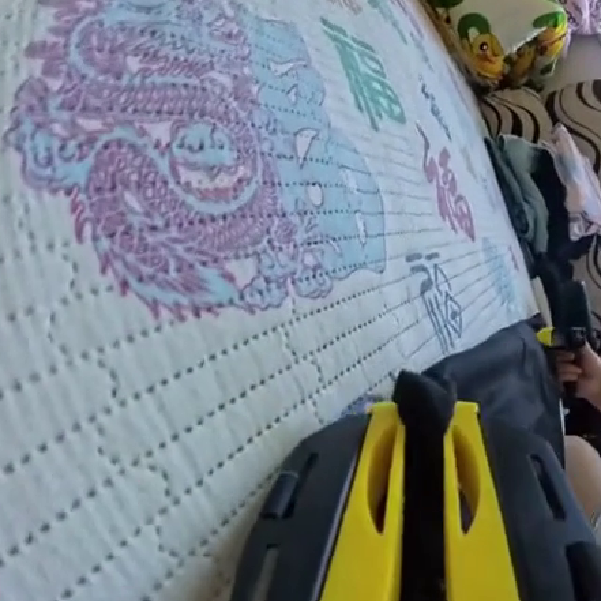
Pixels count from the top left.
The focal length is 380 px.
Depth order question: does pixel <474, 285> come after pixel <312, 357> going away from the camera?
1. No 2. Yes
2.
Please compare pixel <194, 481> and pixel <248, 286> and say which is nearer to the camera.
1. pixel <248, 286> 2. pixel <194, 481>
2.
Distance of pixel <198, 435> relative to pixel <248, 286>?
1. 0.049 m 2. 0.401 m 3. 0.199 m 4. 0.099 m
1.
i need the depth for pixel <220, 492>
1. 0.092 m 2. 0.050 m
1.
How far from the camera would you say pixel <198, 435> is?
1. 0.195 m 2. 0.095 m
2.
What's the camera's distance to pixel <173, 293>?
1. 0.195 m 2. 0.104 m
2.
